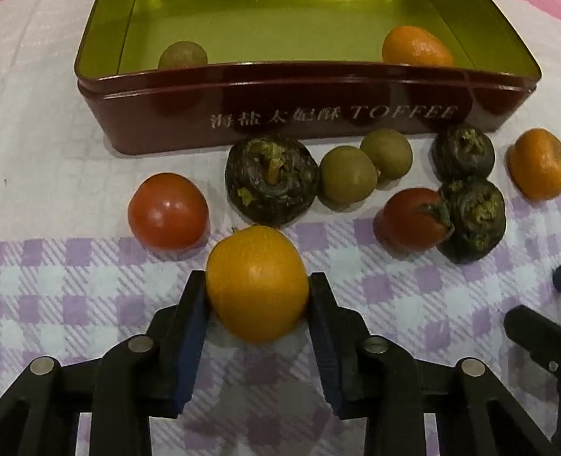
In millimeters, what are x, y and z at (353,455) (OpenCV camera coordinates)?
(32, 97, 115)

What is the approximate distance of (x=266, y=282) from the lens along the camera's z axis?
0.102 metres

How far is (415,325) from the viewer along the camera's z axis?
135 mm

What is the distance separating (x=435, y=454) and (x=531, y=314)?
7.7 cm

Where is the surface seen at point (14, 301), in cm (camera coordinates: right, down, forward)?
(-12.2, 3.9, 11.7)

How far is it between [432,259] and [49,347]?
0.177 metres

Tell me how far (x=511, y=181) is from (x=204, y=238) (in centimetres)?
17.5

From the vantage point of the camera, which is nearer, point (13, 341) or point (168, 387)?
point (168, 387)

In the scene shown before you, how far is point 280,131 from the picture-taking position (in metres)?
0.146

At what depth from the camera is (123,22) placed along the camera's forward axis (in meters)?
0.160

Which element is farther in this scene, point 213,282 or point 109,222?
point 109,222

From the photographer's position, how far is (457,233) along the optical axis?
135mm

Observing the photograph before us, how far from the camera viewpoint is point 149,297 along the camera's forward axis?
12.8cm

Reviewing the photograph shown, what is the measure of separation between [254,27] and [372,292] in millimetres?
167

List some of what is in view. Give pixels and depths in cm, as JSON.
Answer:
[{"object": "small brown fruit", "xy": [184, 55], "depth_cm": 13.8}, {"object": "red toffee tin", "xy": [310, 108], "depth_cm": 13.3}, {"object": "red tomato", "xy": [166, 211], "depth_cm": 11.4}, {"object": "mandarin", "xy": [538, 163], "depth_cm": 14.1}, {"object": "dark knobbly fruit", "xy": [271, 181], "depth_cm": 12.5}]

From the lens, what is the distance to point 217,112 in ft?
0.416

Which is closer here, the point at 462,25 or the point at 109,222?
the point at 109,222

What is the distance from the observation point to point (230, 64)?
105mm
